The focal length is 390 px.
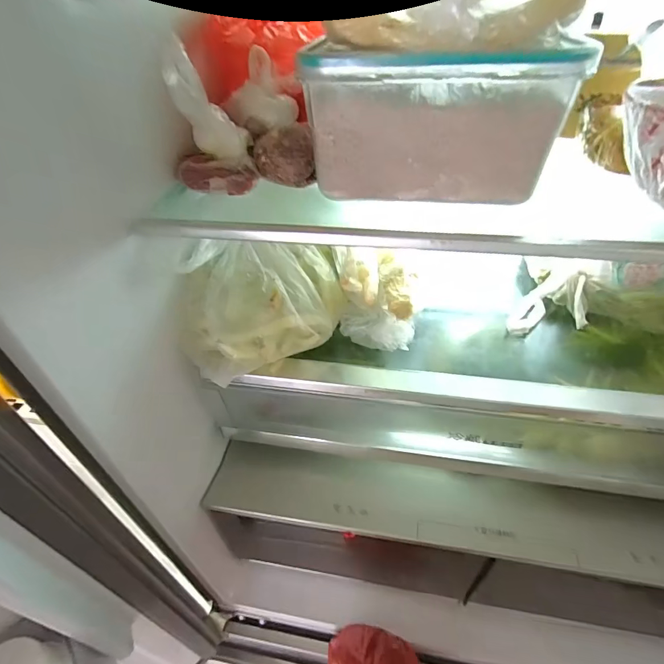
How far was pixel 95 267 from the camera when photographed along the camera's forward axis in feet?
1.04

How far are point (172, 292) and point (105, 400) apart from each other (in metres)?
0.12

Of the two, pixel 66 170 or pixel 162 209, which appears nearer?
pixel 66 170

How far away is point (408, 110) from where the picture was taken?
0.28 m

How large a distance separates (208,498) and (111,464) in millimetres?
202

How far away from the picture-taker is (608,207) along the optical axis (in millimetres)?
354

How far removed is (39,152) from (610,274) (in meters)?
0.55

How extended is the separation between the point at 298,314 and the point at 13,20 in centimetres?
29.1

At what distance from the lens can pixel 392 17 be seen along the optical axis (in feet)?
0.85

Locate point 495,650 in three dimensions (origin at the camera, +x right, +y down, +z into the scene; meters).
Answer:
(0.320, 0.624, 0.764)

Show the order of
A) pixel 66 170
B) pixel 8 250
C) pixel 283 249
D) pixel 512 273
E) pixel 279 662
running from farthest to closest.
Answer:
pixel 279 662, pixel 512 273, pixel 283 249, pixel 66 170, pixel 8 250

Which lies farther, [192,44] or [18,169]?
[192,44]

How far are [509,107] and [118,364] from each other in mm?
368

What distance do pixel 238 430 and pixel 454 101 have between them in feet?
1.55

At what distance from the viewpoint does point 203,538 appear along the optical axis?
21.35 inches

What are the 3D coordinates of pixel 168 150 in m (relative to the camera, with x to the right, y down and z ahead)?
(-0.152, -0.169, 0.361)

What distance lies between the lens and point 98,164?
0.31 m

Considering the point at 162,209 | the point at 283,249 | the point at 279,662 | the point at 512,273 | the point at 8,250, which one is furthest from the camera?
the point at 279,662

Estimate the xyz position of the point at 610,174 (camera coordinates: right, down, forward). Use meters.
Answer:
(0.259, -0.146, 0.362)

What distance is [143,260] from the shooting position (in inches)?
14.17

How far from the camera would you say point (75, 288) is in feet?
0.98

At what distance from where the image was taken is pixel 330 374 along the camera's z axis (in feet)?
1.50

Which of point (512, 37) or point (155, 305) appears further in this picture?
point (155, 305)
